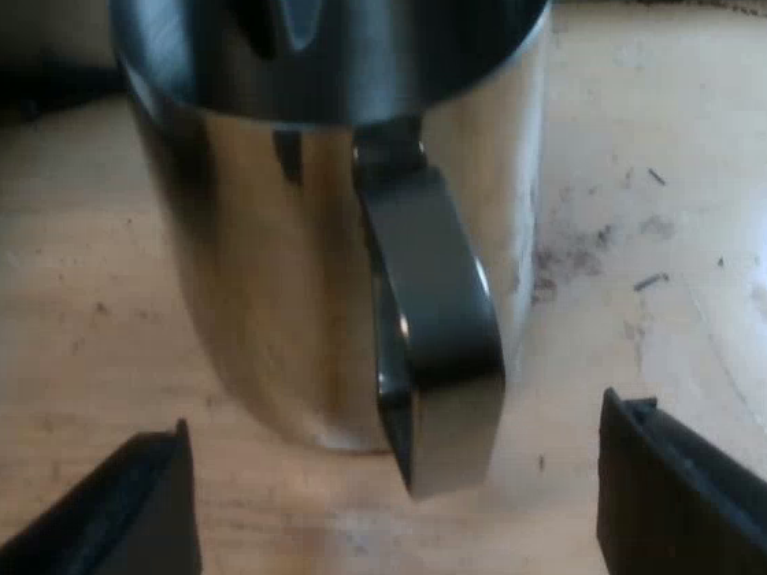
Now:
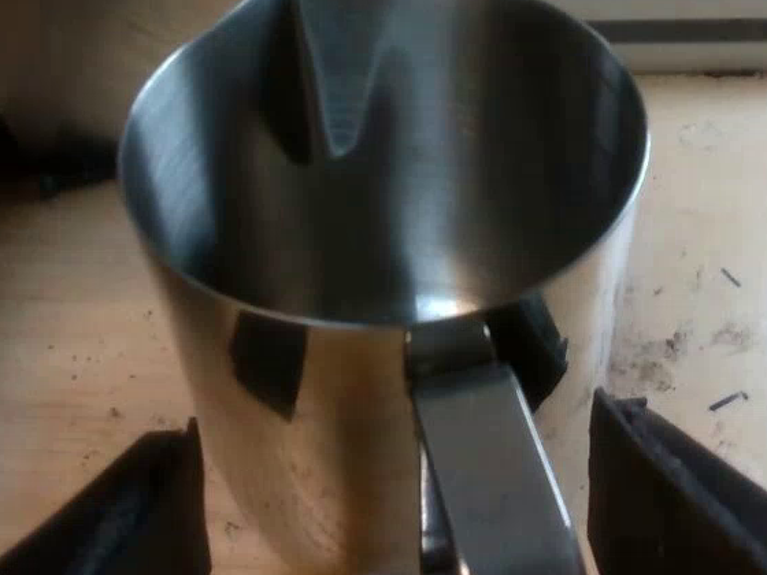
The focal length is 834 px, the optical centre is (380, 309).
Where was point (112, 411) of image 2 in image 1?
[98, 306]
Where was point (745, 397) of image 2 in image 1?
[666, 278]
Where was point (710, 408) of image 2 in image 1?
[635, 289]
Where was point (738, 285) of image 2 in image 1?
[664, 183]
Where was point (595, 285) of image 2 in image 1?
[511, 130]
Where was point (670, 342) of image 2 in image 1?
[601, 234]
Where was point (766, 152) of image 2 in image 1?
[692, 69]
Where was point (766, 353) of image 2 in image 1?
[685, 240]
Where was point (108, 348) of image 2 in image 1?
[92, 252]
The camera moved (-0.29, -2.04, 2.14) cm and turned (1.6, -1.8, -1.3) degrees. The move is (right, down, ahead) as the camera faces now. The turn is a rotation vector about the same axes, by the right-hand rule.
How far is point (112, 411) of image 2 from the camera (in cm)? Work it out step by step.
In image 1: (98, 306)
Lens distortion: small
With the camera's turn undone = (98, 306) rotated by (-1.6, 1.8, 1.3) degrees = (127, 323)
Shift in y = 323 - 411 = -88 px
Pixels from centre = 323 - 309 = 14 px
Depth = (focal length · move down - pixels from centre · move ahead) / shift = (834 · (-2.04) - 14 · 2.14) / (-88) = (-1701.36 - 29.96) / (-88) = -1731.32 / (-88) = 19.7 cm
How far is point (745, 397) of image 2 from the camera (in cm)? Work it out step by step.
In image 1: (666, 278)
Lens distortion: small
With the camera's turn undone = (666, 278) rotated by (-1.6, 1.8, 1.3) degrees = (696, 308)
Shift in y = 308 - 397 = -89 px
Pixels from centre = 308 - 309 = -1 px
Depth = (focal length · move down - pixels from centre · move ahead) / shift = (834 · (-2.04) - (-1) · 2.14) / (-89) = (-1701.36 - (-2.14)) / (-89) = -1699.22 / (-89) = 19.1 cm
